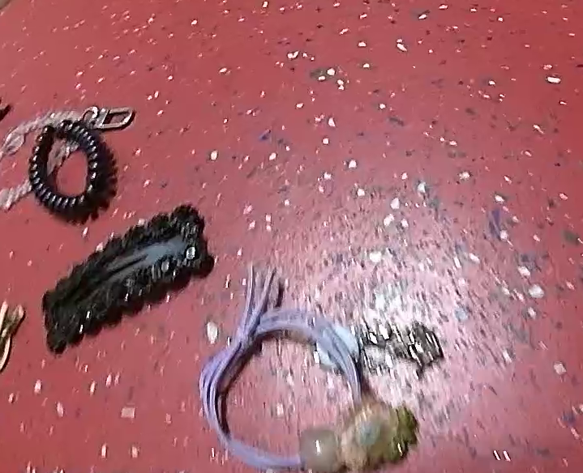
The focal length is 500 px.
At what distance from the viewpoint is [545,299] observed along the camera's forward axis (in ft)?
0.442

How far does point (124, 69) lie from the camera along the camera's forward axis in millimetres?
253

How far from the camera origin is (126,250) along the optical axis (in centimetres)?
18.2

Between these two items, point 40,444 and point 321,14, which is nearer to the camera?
point 40,444

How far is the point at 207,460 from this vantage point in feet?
0.478

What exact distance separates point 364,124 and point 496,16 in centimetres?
8.4

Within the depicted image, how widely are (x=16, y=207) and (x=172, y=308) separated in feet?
0.420

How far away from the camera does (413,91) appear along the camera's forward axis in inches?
7.28

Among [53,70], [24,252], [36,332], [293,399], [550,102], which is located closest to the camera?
[293,399]

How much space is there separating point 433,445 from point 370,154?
102 mm

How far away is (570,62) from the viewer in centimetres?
17.3

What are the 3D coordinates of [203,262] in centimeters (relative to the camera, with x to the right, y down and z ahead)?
(-3.1, 0.8, 17.4)

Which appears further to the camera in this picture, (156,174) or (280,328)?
(156,174)

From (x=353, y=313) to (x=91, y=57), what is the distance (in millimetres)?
234

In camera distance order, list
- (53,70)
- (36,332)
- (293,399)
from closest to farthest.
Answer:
1. (293,399)
2. (36,332)
3. (53,70)

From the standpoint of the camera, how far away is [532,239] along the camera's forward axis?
14.4 centimetres

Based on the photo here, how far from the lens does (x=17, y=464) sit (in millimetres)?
171

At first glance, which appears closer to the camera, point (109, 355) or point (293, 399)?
point (293, 399)

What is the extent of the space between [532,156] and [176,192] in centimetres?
13.3

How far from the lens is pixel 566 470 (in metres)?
0.111

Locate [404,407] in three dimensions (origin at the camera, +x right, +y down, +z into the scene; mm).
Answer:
(30, 46, 125)

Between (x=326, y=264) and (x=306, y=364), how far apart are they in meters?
0.033

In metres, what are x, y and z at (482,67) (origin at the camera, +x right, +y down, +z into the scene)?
(0.071, -0.071, 0.182)
